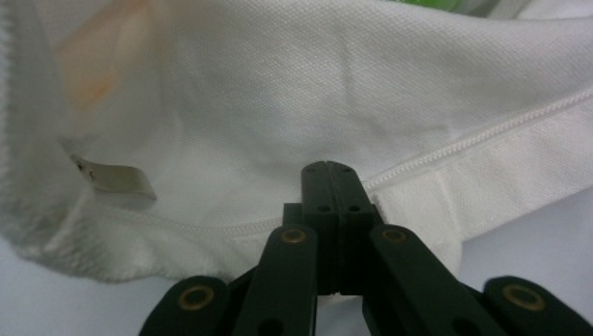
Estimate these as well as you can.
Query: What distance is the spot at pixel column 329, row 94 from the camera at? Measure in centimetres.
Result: 8.9 centimetres.
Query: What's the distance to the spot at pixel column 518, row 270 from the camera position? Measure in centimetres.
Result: The camera is 14.3 centimetres from the spot at pixel column 518, row 270.
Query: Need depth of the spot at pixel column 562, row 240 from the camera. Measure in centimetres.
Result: Roughly 15.3 centimetres from the viewpoint.
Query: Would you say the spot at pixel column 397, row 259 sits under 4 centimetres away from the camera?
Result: nope
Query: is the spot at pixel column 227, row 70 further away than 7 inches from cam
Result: nope
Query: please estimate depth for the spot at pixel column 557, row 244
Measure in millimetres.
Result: The camera is 152 millimetres from the spot at pixel column 557, row 244.
